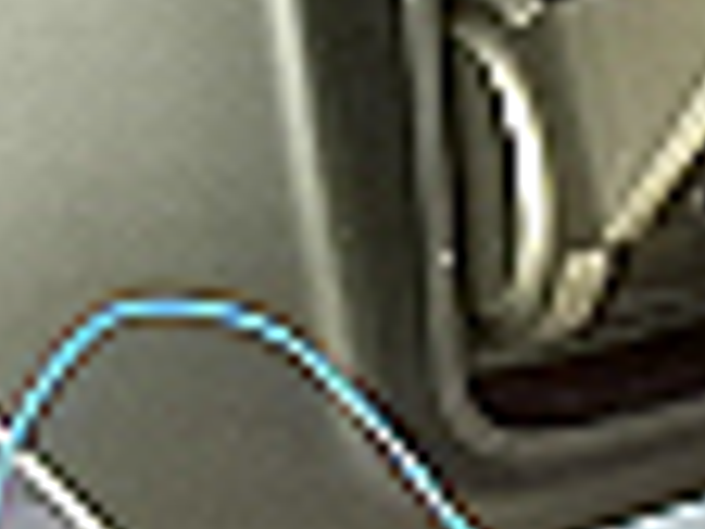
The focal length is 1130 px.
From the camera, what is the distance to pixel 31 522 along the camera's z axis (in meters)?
0.716

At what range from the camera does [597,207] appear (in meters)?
0.336

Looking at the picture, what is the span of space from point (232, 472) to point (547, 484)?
4.86 inches

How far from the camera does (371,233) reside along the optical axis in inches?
15.98

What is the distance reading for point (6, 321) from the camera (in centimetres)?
38.2

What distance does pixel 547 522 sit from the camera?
0.445m

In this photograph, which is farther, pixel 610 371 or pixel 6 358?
pixel 610 371

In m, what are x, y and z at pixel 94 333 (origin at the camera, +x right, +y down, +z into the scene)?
(-0.082, 0.022, 0.388)

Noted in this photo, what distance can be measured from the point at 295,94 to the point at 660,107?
0.143 metres

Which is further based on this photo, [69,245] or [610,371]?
[610,371]

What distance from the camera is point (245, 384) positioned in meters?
0.405

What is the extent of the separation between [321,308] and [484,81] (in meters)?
0.106

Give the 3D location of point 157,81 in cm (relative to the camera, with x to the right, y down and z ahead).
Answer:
(-6.4, -6.2, 39.2)

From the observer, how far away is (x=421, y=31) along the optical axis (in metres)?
0.372

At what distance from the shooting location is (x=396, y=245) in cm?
40.1

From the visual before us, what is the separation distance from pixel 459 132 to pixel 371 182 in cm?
3.8

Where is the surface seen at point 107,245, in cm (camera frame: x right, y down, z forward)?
(-7.9, -0.7, 39.0)

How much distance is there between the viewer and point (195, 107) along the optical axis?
396 millimetres

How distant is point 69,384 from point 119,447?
0.088 feet

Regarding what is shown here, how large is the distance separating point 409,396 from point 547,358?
0.289 feet

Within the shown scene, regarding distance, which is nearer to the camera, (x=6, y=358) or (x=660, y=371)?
(x=6, y=358)
